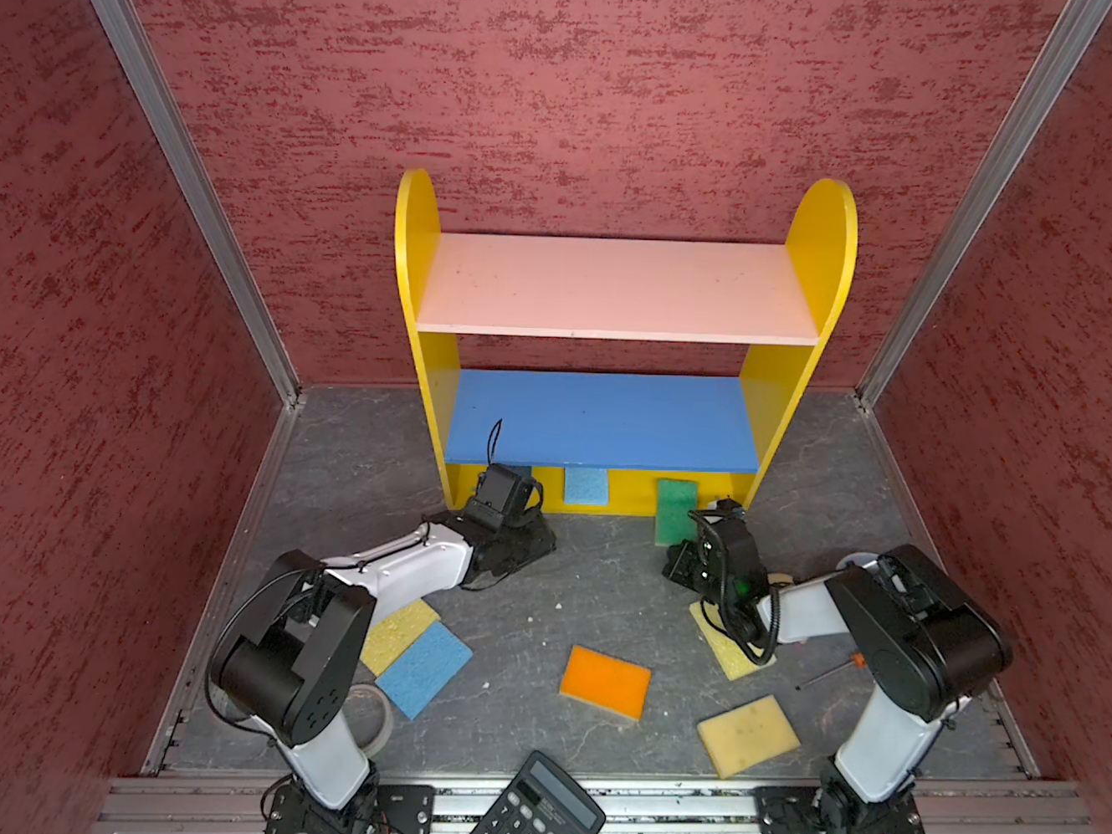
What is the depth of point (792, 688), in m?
0.862
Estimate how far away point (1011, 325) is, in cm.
90.2
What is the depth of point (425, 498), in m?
1.069
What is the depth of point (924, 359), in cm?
111.1
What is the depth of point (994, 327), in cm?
93.3
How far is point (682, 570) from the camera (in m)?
0.893
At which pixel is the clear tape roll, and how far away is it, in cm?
(389, 718), 81.7 cm
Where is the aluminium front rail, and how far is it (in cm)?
(638, 822), 76.4 cm
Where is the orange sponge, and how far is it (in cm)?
(602, 680), 85.7 cm
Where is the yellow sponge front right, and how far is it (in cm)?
(739, 739), 80.5 cm
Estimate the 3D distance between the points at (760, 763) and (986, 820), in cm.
28.9
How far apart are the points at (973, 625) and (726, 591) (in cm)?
30.2
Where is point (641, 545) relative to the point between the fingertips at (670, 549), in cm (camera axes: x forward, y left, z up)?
1.0, 4.7, 0.4
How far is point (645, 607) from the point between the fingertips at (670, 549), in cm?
11.2
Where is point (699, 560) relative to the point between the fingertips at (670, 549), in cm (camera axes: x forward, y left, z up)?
-11.5, -2.1, 0.2
